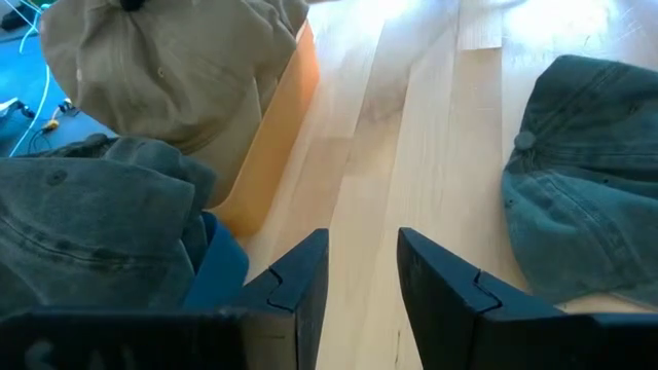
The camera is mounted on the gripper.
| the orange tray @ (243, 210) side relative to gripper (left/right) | Left. |
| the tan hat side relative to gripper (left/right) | Left. |
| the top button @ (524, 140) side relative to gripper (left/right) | Right. |
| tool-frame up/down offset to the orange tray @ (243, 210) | Down: 6.1 cm. |
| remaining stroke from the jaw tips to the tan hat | 19.8 cm. |
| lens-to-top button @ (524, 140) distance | 27.1 cm. |
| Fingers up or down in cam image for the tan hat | Up. |
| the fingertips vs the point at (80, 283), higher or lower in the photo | Higher. |
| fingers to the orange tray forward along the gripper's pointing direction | 16.7 cm. |
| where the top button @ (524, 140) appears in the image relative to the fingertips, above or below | Above. |
